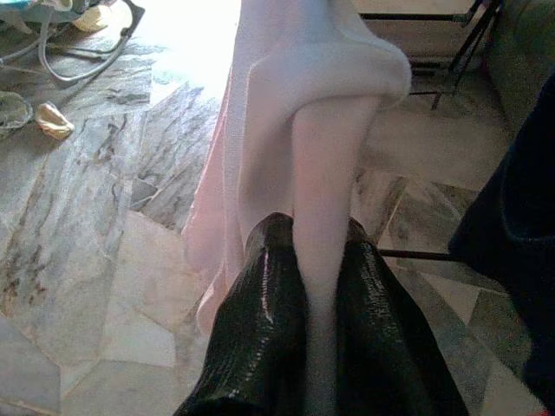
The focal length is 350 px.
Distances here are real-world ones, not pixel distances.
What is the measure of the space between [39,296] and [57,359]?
15.9 cm

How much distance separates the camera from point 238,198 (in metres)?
0.101

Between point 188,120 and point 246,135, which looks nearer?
point 246,135

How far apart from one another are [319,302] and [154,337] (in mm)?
745

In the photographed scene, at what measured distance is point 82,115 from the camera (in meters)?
1.141

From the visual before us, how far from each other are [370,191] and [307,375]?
0.876 meters

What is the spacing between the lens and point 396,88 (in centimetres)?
6.6

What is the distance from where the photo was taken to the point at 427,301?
0.726m

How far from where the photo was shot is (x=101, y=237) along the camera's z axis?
2.822 ft

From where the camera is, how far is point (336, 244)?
0.218ft

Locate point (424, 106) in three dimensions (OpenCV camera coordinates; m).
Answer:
(0.456, -0.304, 1.079)

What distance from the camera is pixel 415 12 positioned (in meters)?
0.988

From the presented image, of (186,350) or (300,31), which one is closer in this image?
(300,31)

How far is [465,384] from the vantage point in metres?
0.623

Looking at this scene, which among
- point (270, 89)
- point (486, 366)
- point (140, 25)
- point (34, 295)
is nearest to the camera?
point (270, 89)

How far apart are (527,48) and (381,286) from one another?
1.132 m

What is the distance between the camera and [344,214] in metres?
0.068

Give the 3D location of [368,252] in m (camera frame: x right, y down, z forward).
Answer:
(0.017, 0.009, 0.066)

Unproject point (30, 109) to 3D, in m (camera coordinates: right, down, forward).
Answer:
(-0.820, -0.315, 1.160)

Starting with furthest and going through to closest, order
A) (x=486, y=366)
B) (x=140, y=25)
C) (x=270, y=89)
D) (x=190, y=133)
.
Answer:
(x=140, y=25), (x=190, y=133), (x=486, y=366), (x=270, y=89)

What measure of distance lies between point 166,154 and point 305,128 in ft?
3.331

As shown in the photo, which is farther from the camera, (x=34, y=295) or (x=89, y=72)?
(x=89, y=72)

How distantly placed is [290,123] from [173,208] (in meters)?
0.874
